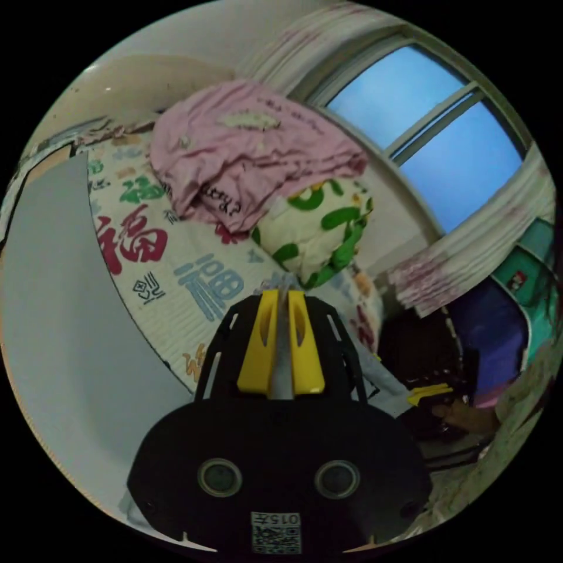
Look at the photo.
What's the camera's distance to pixel (x=350, y=296)? Tell me briefly.
908 millimeters.
Which one is farther, camera-wise: pixel (x=311, y=224) or pixel (x=375, y=272)? Tell me briefly.
Pixel (x=375, y=272) is further.
Quick one: pixel (x=373, y=179) or pixel (x=215, y=206), which is farther out from the camera? Tell me briefly.
Pixel (x=373, y=179) is the farther one.
how far is it pixel (x=373, y=179) to pixel (x=375, y=272)
Tell me briefly.
Looks like 729 millimeters.
Report the depth value at pixel (x=226, y=220). Tell me briefly.
545 millimeters from the camera.
How far back from the lens is pixel (x=312, y=197)? Tell me briefly.
The camera is 574 millimeters from pixel (x=312, y=197).
